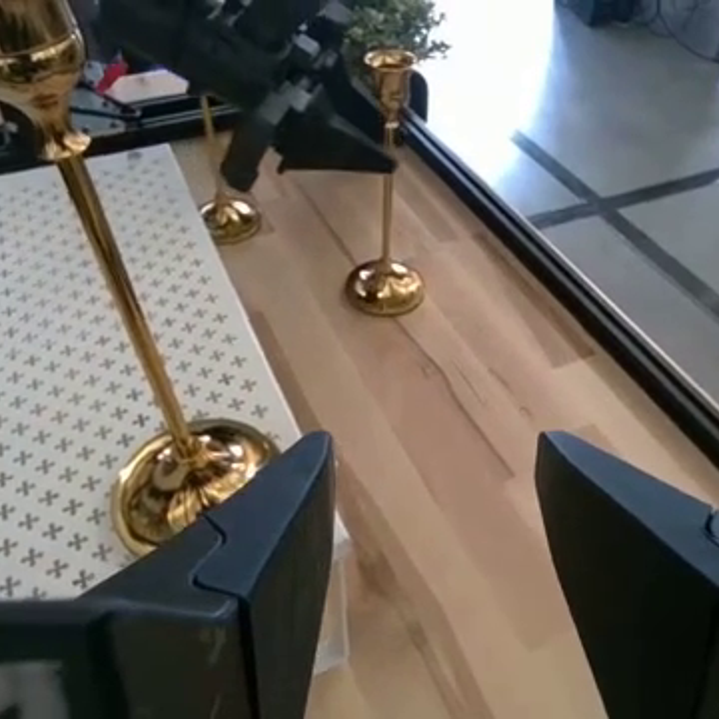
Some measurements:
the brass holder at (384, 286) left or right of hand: Left
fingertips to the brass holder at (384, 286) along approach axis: 0.423 m
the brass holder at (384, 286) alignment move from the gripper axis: 0.015 m left, 0.075 m down
